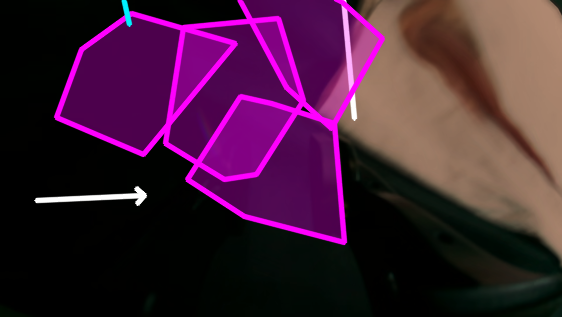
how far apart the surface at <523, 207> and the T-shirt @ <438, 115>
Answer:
11.4 centimeters.
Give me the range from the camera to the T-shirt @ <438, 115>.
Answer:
20.2 centimeters.
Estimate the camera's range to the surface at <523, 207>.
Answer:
20.9 centimeters.
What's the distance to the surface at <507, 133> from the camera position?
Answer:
21.8 centimeters.
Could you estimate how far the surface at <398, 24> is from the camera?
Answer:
20.8 centimeters.
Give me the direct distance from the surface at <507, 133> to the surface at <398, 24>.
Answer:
14.2 centimeters.
